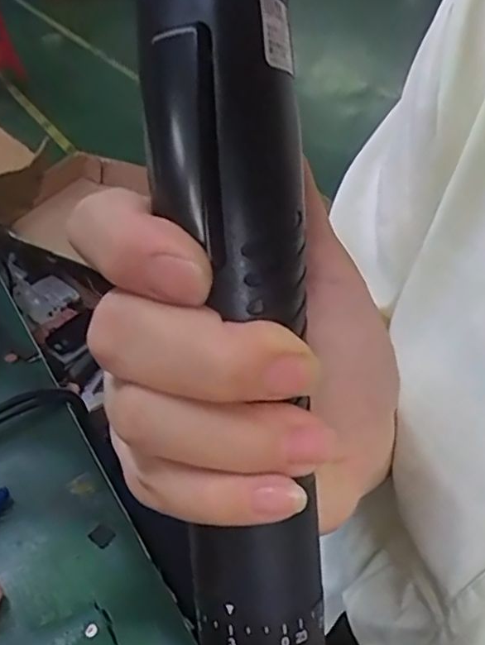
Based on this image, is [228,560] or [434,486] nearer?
[228,560]

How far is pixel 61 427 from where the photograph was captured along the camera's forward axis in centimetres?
40.4

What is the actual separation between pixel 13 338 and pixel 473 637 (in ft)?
1.270

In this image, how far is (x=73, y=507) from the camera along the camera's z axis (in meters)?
0.353

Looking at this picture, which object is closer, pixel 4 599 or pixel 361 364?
pixel 361 364

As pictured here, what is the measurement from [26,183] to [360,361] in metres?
0.532

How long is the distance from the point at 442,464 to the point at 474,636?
61mm

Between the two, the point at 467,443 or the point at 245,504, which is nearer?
the point at 245,504

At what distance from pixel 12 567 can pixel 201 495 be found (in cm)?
23.5

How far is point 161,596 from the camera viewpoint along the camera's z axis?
0.316 meters

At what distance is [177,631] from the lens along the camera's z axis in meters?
0.300

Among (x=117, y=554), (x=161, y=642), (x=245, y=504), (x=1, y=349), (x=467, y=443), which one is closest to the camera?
(x=245, y=504)

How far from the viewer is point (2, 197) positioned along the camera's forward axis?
0.606 meters

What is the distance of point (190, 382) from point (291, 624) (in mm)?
70

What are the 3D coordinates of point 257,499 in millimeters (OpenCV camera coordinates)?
(3, 40, 138)

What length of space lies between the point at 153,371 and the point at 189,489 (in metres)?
0.029

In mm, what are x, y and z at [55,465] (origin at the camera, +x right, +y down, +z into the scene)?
(-117, 90, 378)

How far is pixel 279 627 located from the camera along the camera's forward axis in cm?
15.2

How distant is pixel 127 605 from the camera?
30.6 centimetres

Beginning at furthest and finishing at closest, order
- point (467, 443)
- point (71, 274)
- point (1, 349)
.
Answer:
point (71, 274)
point (1, 349)
point (467, 443)

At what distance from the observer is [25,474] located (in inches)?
14.85

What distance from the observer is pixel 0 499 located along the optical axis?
34.8cm

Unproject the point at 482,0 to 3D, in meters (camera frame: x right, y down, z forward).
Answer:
(0.090, -0.120, 0.247)
